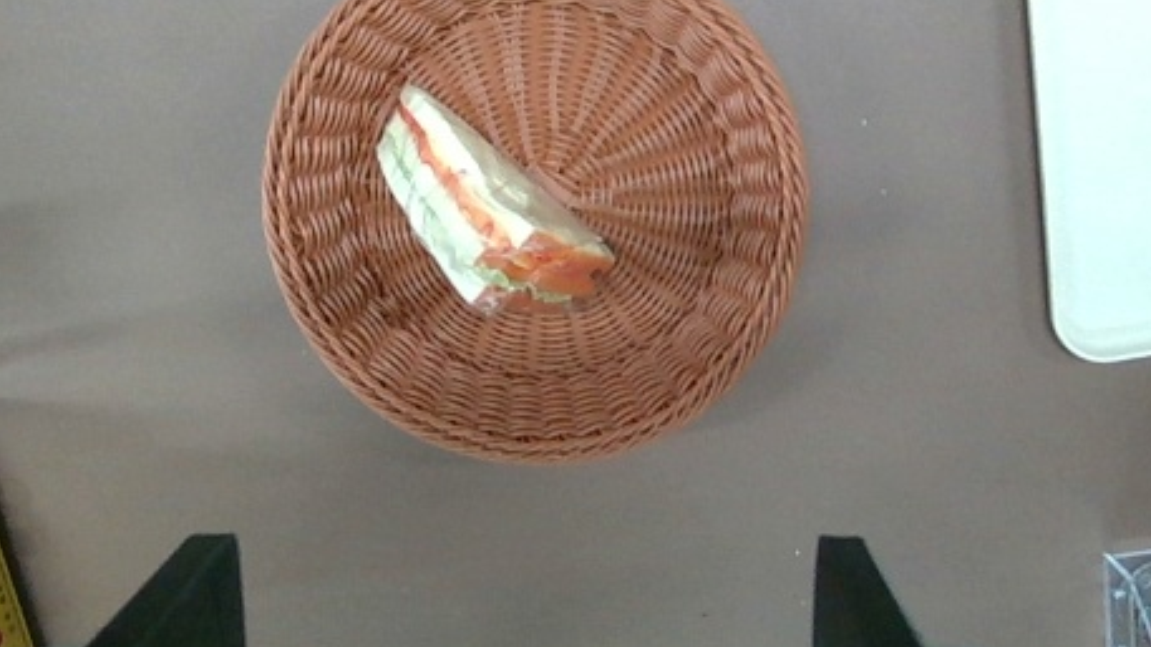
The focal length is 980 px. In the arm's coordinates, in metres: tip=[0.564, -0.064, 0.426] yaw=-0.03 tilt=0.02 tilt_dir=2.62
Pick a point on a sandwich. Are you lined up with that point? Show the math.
Sandwich: at (489, 205)
Going straight down, the gripper lands at: (594, 225)
Offset right in the picture ≈ -0.048 m
Offset up in the picture ≈ 0.022 m
Picture right, in the arm's axes = (cos(yaw), sin(yaw)) = (cos(-0.03), sin(-0.03)) = (1.000, -0.030)
Picture up, in the arm's axes = (-sin(yaw), cos(yaw)) = (0.030, 1.000)
Move = offset right × picture right + offset up × picture up = -0.048 × (1.000, -0.030) + 0.022 × (0.030, 1.000) = (-0.047, 0.023) m
New position = tip + move = (0.564, -0.064) + (-0.047, 0.023) = (0.517, -0.041) m
Distance to move = √((-0.047)² + 0.023²) = 0.052 m
Lined up (within 0.02 m)? 0.052 ≥ 0.02, so no
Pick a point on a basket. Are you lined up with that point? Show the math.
Basket: at (703, 356)
Going straight down, the gripper lands at: (594, 225)
Offset right in the picture ≈ 0.061 m
Offset up in the picture ≈ -0.073 m
Picture right, in the arm's axes = (cos(yaw), sin(yaw)) = (cos(-0.03), sin(-0.03)) = (1.000, -0.030)
Picture up, in the arm's axes = (-sin(yaw), cos(yaw)) = (0.030, 1.000)
Move = offset right × picture right + offset up × picture up = 0.061 × (1.000, -0.030) + (-0.073) × (0.030, 1.000) = (0.059, -0.075) m
New position = tip + move = (0.564, -0.064) + (0.059, -0.075) = (0.623, -0.139) m
Distance to move = √(0.059² + (-0.075)²) = 0.095 m
Lined up (within 0.02 m)? 0.095 ≥ 0.02, so no
